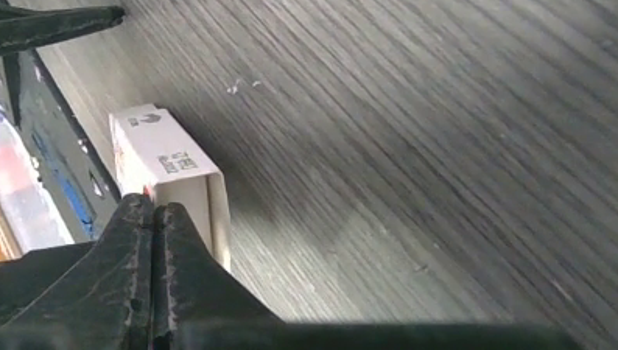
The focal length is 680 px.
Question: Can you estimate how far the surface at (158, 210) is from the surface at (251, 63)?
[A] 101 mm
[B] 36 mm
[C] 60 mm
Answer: B

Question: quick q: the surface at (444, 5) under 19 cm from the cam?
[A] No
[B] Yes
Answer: B

